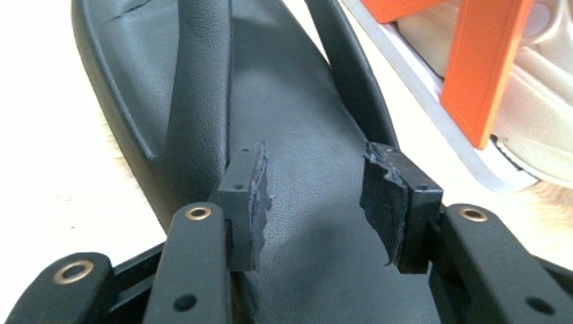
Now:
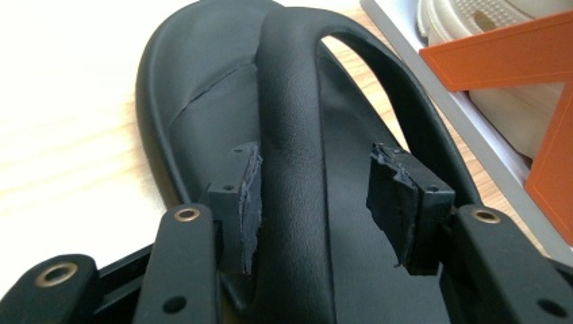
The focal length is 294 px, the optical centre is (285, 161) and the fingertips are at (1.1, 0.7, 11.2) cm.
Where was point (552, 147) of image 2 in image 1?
[456, 61]
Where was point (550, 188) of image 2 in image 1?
[458, 97]
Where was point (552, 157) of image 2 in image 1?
[457, 70]
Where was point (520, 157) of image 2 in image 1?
[440, 79]
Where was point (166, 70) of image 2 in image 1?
out of view
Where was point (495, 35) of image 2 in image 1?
out of view
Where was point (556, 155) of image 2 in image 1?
[460, 65]
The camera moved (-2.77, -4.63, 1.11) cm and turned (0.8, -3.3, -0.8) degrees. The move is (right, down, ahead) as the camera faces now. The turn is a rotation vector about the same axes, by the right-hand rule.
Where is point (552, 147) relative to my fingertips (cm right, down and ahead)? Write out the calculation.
In image 1: (456, 61)
Lens distortion: small
Corrected for the turn = (456, 61) rotated by (-0.8, 3.3, 0.8) degrees = (480, 65)
Parallax in y = 65 − 147 = -82 px
Pixels from centre = 65 − 161 = -96 px
Depth = (focal length × move down − pixels from centre × move ahead) ÷ parallax = (294 × (-4.63) − (-96) × 1.11) ÷ (-82) = (-1361.22 − (-106.56)) ÷ (-82) = -1254.66 ÷ (-82) = 15.3 cm
Right of the camera ≈ 14.1 cm
Down from the camera ≈ -0.7 cm
Offset = (right, down, depth) − fingertips = (14.1, -0.7, 15.3) − (1.1, 0.7, 11.2) = (13.0, -1.4, 4.1) cm
Would the fingertips close on that exact spot? no
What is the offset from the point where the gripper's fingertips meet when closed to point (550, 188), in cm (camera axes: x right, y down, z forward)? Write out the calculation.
In image 1: (458, 97)
Lens distortion: small
Corrected for the turn = (458, 97) rotated by (-0.8, 3.3, 0.8) degrees = (482, 102)
Parallax in y = 102 − 188 = -86 px
Pixels from centre = 102 − 161 = -59 px
Depth = (focal length × move down − pixels from centre × move ahead) ÷ parallax = (294 × (-4.63) − (-59) × 1.11) ÷ (-86) = (-1361.22 − (-65.49)) ÷ (-86) = -1295.73 ÷ (-86) = 15.1 cm
Right of the camera ≈ 13.8 cm
Down from the camera ≈ 1.4 cm
Offset = (right, down, depth) − fingertips = (13.8, 1.4, 15.1) − (1.1, 0.7, 11.2) = (12.7, 0.7, 3.9) cm
Would the fingertips close on that exact spot? no
